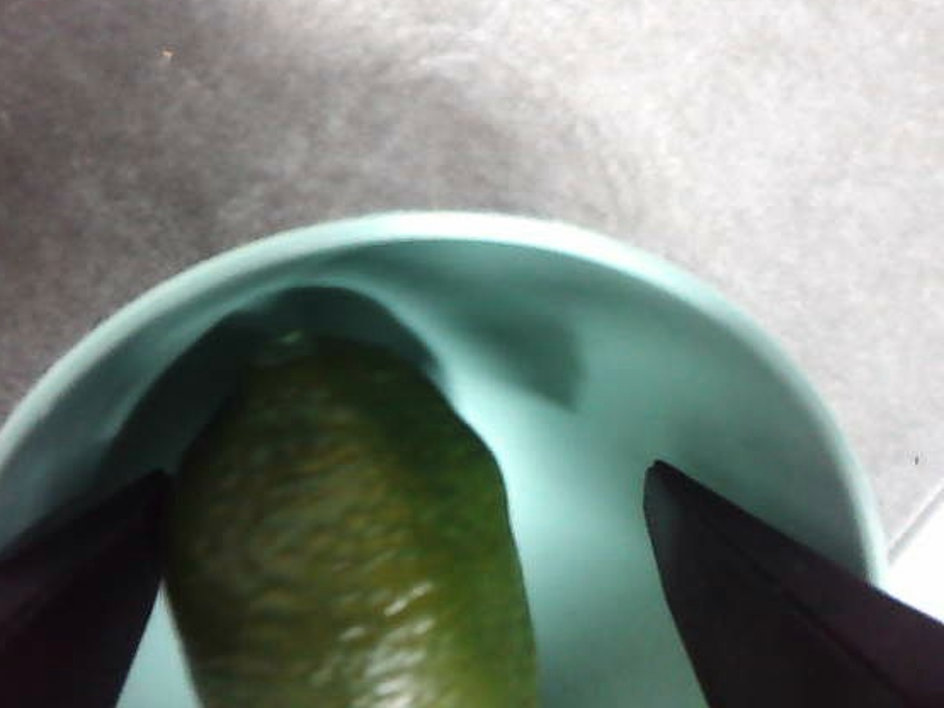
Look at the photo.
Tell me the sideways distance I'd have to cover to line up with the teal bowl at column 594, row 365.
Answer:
1.2 inches to the right
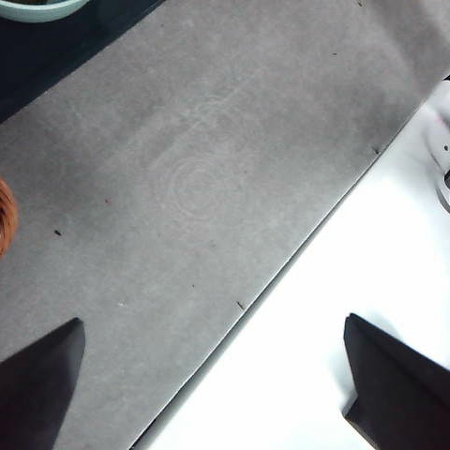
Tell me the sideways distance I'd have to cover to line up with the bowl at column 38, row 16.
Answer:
5.2 inches to the left
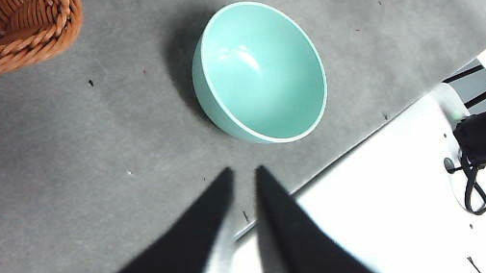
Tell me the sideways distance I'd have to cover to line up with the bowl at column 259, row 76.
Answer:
0.5 inches to the right
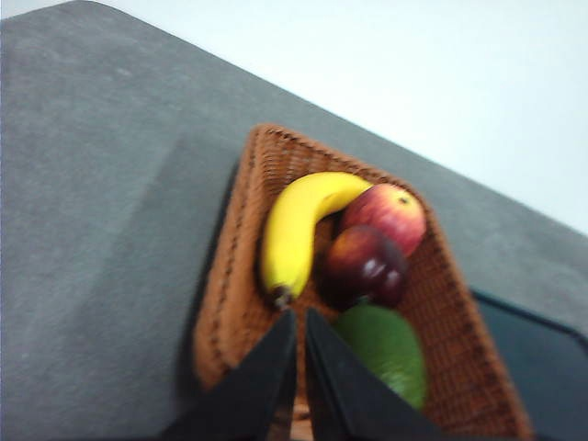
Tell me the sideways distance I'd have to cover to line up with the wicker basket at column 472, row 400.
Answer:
4.2 inches to the right
